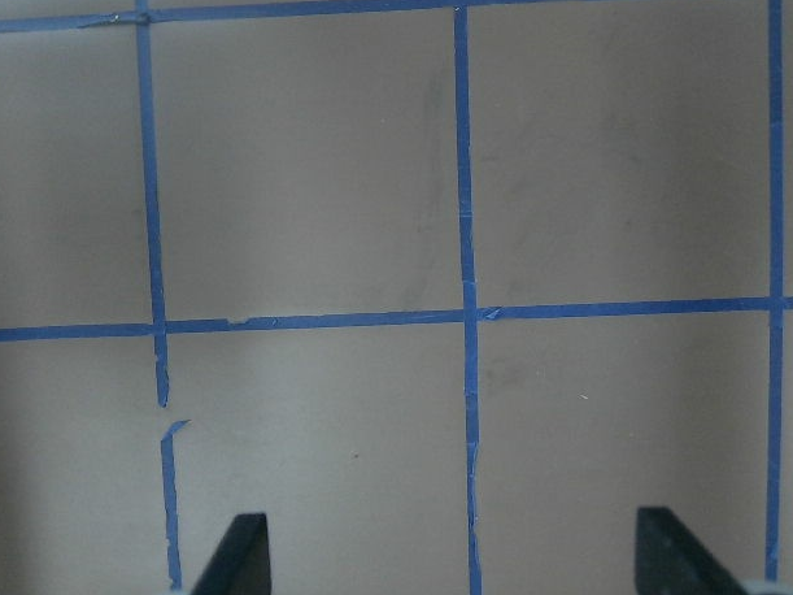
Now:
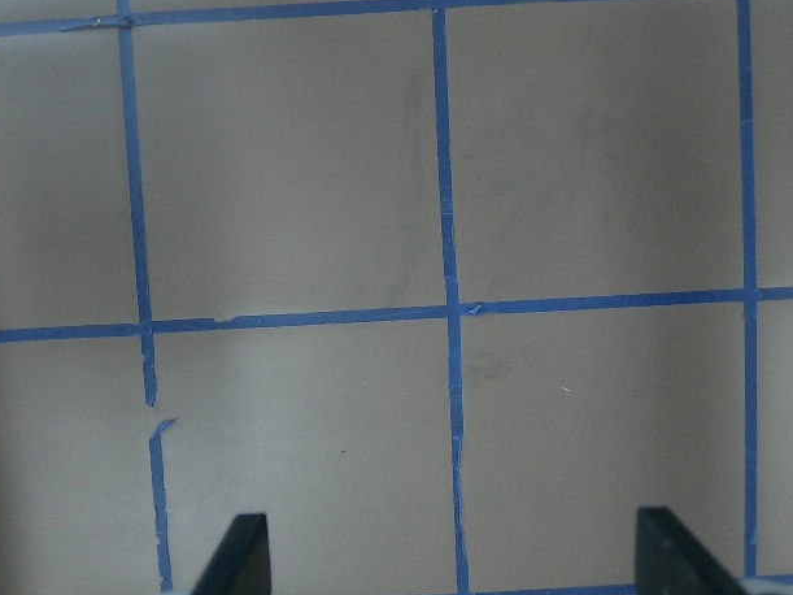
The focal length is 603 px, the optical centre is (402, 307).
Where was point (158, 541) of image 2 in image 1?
[169, 543]
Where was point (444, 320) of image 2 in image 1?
[461, 324]
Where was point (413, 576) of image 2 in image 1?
[425, 584]
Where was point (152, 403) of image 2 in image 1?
[164, 404]
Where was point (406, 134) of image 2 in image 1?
[426, 135]
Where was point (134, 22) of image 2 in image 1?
[152, 19]
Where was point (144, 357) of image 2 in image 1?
[157, 358]
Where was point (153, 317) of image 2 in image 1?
[167, 317]
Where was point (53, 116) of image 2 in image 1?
[70, 113]
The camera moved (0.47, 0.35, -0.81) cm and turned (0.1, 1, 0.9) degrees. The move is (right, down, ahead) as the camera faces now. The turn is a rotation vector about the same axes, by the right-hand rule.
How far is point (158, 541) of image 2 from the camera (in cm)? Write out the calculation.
Match in image 1: (169, 543)
Lens distortion: small
With the camera's turn undone = (169, 543) rotated by (-0.1, -1, -0.9) degrees = (160, 550)
Shift in y = 550 - 541 = 9 px, too small to triangulate
Depth by eye: about 48.9 cm
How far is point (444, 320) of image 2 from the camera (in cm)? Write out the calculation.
Match in image 1: (461, 324)
Lens distortion: small
With the camera's turn undone = (461, 324) rotated by (-0.1, -1, -0.9) degrees = (451, 324)
Shift in x = 451 - 444 = 7 px, too small to triangulate
Depth by eye: about 48.0 cm
